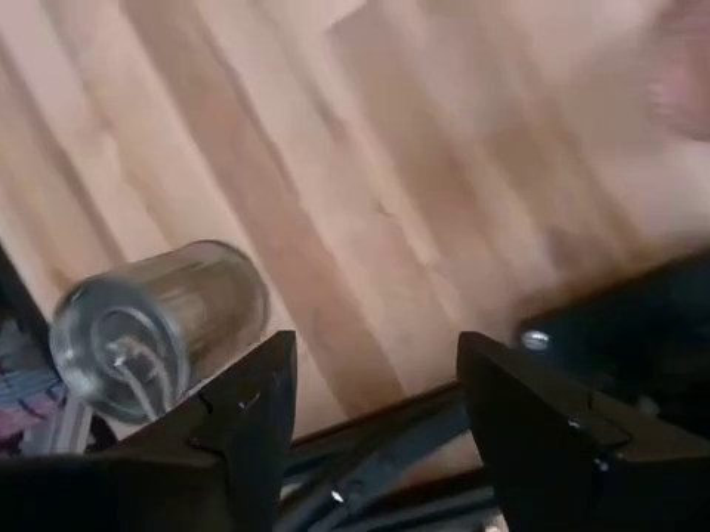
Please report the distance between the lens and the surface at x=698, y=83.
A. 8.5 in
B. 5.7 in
A
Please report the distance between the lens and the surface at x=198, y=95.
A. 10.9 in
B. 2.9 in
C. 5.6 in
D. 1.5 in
A
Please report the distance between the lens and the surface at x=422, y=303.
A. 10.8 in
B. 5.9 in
A
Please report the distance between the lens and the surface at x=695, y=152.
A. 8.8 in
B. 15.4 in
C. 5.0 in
A
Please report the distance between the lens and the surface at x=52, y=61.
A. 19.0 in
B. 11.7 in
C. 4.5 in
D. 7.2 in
B
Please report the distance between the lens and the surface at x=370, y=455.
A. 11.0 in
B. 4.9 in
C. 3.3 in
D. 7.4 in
A
